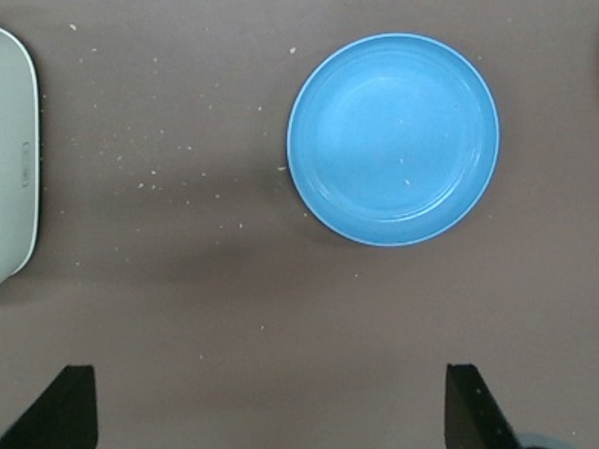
> Width of the blue plate greater than 100mm? Write 1 for yes and 0 for no.
1
> What depth would a depth sensor at the camera report for the blue plate?
560mm
